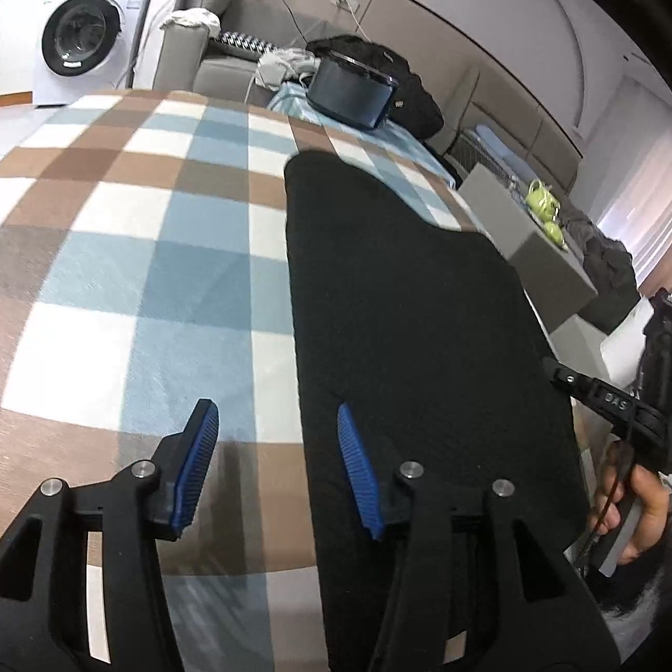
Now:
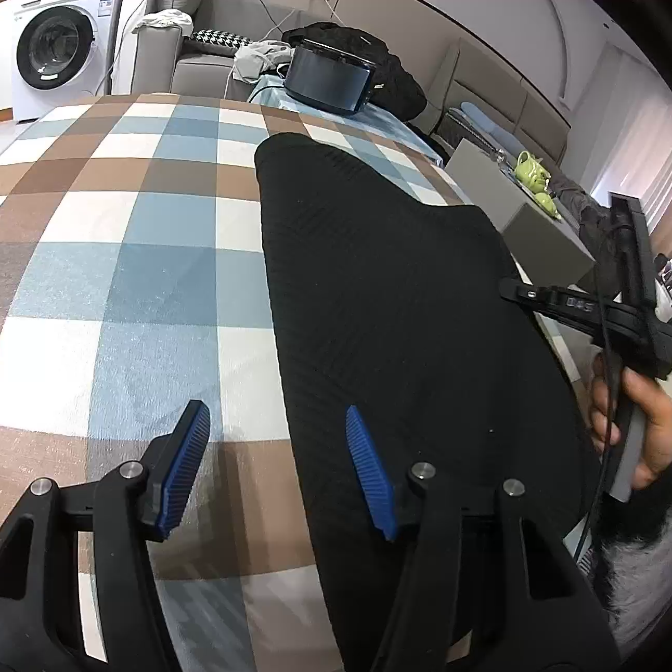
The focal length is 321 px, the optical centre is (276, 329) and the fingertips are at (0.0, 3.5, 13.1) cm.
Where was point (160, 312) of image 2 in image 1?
[195, 312]
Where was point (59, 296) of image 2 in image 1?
[92, 286]
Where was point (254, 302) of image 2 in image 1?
[285, 311]
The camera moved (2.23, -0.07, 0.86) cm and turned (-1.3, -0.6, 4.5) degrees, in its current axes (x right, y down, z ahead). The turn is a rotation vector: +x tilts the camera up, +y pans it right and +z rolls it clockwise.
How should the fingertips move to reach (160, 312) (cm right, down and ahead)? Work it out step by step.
In image 1: (195, 312)
Lens distortion: too large to triangulate
Depth by eye ≈ 19.1 cm
Right of the camera ≈ -7.2 cm
Down from the camera ≈ -1.1 cm
From the fingertips = (right, down, depth) − fingertips = (-7.2, -1.1, 19.1) − (0.0, 3.5, 13.1) = (-7.2, -4.6, 6.0) cm
Is that point where the fingertips would close? no
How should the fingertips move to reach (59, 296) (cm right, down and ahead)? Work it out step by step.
In image 1: (92, 286)
Lens distortion: too large to triangulate
Depth by eye ≈ 17.5 cm
Right of the camera ≈ -14.2 cm
Down from the camera ≈ -2.2 cm
From the fingertips = (right, down, depth) − fingertips = (-14.2, -2.2, 17.5) − (0.0, 3.5, 13.1) = (-14.2, -5.7, 4.4) cm
Is that point where the fingertips would close? no
